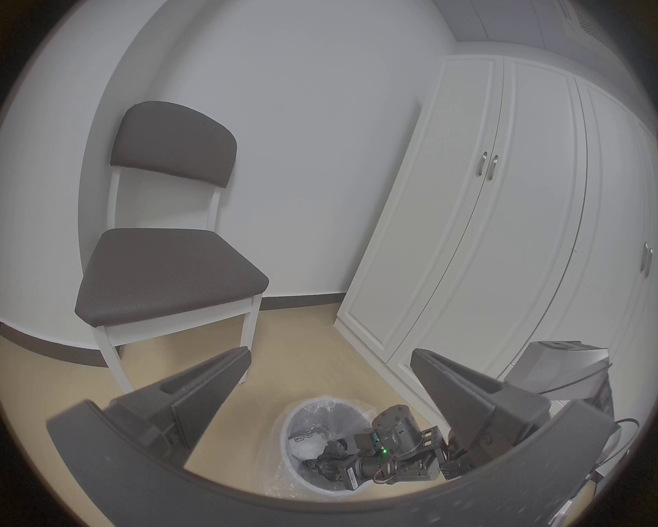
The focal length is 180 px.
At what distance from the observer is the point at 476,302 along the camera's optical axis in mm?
514

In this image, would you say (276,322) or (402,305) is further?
(276,322)

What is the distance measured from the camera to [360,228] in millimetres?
1115

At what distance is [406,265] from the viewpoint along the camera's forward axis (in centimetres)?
73.7

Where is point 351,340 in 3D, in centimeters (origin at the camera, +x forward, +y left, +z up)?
(95.2, -12.9, -43.0)

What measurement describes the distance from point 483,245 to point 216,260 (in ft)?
2.747

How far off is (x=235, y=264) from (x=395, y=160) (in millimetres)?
1115

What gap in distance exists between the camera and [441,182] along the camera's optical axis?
0.626m

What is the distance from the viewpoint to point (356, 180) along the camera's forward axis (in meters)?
0.910

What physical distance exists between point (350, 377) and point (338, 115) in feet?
3.954

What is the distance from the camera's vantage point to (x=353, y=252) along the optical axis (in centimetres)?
118.4

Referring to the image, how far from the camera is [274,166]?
0.643m

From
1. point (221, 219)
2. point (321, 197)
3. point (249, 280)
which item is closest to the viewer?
point (249, 280)

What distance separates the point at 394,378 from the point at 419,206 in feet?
2.632

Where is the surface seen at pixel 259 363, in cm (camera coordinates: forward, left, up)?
(63.5, 28.2, -40.2)

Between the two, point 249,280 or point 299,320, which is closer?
point 249,280

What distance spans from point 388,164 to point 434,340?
997mm

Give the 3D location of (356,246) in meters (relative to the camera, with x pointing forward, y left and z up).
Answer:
(1.177, -0.187, 0.120)

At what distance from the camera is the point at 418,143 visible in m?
0.696

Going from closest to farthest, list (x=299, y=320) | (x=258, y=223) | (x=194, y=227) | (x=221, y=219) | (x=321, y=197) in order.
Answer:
(x=194, y=227), (x=221, y=219), (x=258, y=223), (x=321, y=197), (x=299, y=320)

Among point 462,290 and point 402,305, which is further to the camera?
point 402,305

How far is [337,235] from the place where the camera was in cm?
102.9

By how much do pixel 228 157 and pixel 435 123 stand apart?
0.906m
